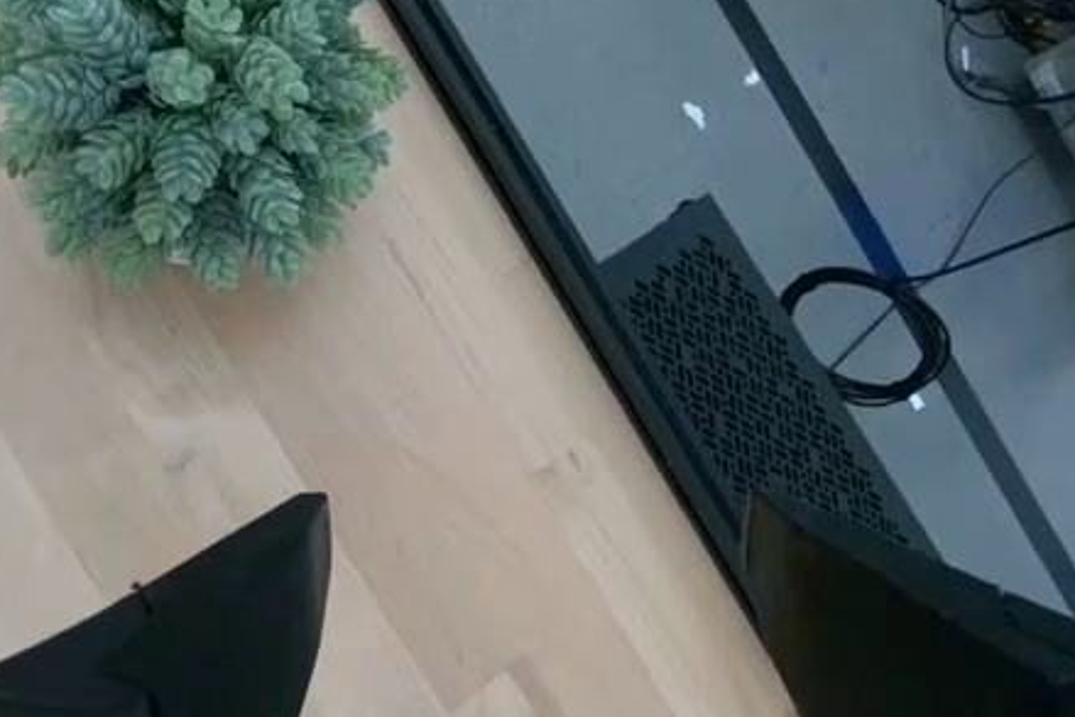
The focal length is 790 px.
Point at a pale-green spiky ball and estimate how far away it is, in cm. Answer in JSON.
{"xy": [175, 62], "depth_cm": 23.2}
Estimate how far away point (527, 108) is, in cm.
140.2
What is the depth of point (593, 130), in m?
1.439
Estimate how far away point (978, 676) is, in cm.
6.4
